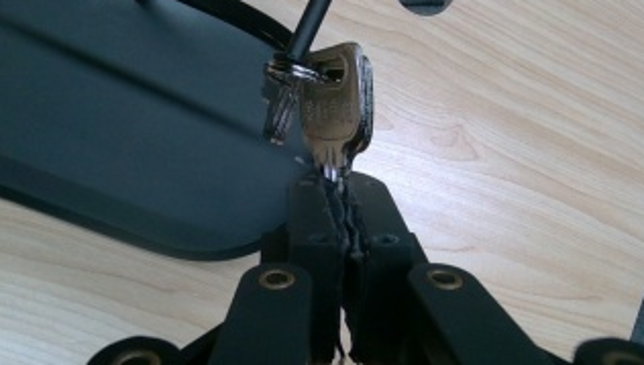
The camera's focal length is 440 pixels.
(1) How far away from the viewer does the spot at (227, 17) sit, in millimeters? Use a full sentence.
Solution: The range from the camera to the spot at (227, 17) is 276 millimeters.
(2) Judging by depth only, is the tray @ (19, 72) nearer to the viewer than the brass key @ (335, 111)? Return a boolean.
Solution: false
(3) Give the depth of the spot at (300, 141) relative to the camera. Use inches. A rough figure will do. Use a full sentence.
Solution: Seen from the camera, the spot at (300, 141) lies at a depth of 11 inches.
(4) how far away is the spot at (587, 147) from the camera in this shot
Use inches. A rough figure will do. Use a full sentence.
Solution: From the viewpoint of this photo, the spot at (587, 147) is 13 inches away.
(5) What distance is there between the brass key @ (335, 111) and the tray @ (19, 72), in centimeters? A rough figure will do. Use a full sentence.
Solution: The direct distance between the brass key @ (335, 111) and the tray @ (19, 72) works out to 23 centimeters.
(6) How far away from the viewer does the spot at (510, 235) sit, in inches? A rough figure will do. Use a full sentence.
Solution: The z-distance from the camera to the spot at (510, 235) is 13 inches.
